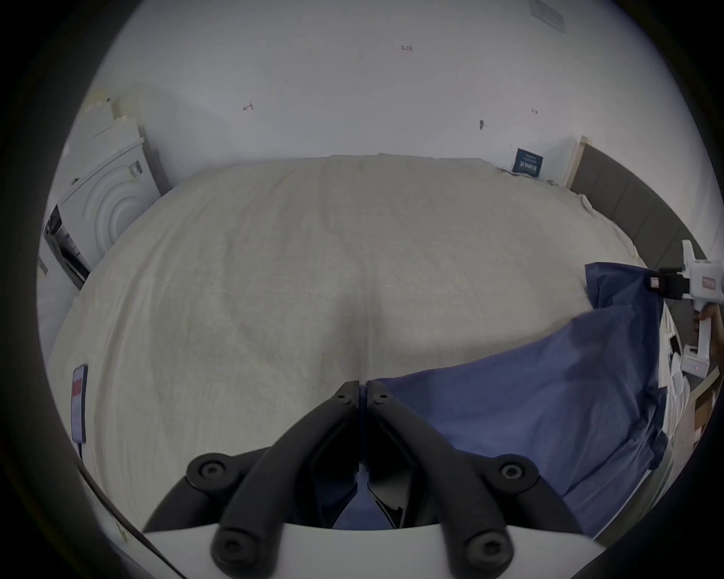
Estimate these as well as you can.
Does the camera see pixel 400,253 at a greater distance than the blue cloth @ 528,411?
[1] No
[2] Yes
[2] Yes
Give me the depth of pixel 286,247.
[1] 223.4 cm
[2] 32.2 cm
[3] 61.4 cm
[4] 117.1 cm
[2] 32.2 cm
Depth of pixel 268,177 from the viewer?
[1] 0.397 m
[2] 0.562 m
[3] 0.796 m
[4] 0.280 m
[2] 0.562 m
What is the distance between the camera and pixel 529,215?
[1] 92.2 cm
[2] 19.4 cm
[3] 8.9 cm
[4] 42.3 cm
[4] 42.3 cm
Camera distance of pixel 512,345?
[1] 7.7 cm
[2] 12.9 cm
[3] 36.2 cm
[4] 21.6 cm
[4] 21.6 cm
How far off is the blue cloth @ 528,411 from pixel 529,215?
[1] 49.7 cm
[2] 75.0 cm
[1] 49.7 cm
